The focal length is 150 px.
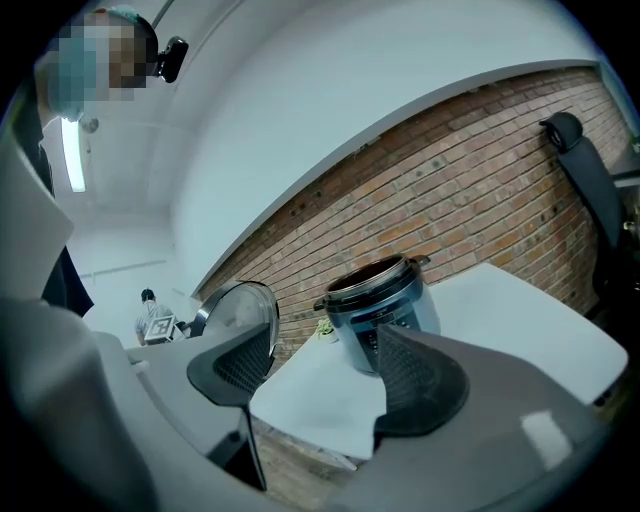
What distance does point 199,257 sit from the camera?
1.374 m

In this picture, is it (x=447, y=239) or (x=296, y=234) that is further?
(x=296, y=234)

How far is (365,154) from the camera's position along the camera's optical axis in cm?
61.0

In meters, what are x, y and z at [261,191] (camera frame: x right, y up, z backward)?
(-0.330, 0.335, -0.762)

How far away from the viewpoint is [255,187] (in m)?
0.783

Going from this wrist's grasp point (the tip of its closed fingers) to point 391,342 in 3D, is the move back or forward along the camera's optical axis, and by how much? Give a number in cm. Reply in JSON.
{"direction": "back", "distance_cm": 3.4}

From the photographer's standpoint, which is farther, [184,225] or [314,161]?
[184,225]

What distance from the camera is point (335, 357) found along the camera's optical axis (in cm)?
41.8

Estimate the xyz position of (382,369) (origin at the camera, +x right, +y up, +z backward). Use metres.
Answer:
(0.038, -0.073, -0.077)

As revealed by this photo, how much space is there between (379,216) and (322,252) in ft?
1.103

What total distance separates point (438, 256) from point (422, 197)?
0.819 ft

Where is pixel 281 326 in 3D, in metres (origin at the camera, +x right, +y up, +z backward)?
(-0.303, -0.553, -1.047)

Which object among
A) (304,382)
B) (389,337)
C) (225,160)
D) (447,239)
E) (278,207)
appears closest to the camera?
(389,337)

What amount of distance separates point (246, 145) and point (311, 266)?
871mm

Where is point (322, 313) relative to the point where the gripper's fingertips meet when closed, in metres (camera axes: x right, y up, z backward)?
(0.010, -0.302, -0.740)

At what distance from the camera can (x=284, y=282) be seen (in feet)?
3.143

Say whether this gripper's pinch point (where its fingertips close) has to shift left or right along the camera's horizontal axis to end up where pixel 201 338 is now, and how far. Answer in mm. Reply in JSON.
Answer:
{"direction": "left", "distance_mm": 49}

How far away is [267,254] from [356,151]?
0.817 metres

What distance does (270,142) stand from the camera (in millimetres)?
689

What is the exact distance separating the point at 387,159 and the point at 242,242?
103.9cm

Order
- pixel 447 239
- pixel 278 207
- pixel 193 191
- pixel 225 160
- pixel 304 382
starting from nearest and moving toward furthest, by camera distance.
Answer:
pixel 304 382, pixel 447 239, pixel 278 207, pixel 225 160, pixel 193 191

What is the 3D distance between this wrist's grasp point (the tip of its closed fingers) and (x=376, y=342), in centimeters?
19.6

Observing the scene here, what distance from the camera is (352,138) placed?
1.651 feet

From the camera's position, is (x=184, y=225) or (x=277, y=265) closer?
(x=277, y=265)

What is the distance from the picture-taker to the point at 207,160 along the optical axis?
1078mm

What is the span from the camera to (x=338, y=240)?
738 millimetres

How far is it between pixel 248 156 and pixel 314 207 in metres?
0.545
